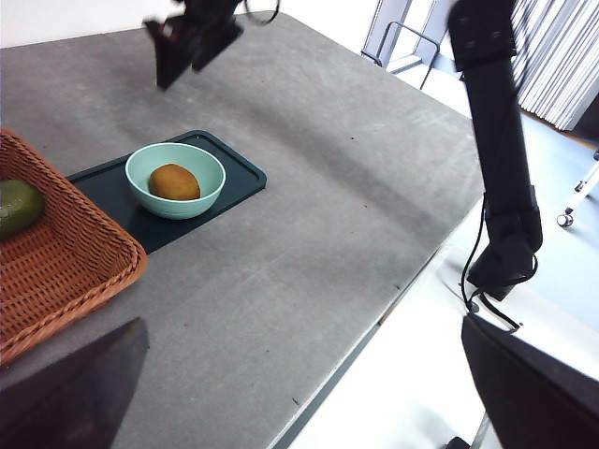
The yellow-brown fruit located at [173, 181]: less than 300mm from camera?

no

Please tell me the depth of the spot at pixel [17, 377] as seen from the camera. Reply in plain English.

Roughly 379mm.

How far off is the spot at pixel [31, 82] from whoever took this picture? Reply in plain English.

Depth: 696mm.

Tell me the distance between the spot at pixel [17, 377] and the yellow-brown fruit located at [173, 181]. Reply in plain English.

Roughly 268mm in a straight line.

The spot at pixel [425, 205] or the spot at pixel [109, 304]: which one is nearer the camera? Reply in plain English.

The closer one is the spot at pixel [109, 304].

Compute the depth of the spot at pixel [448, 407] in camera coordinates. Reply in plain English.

468mm, roughly.

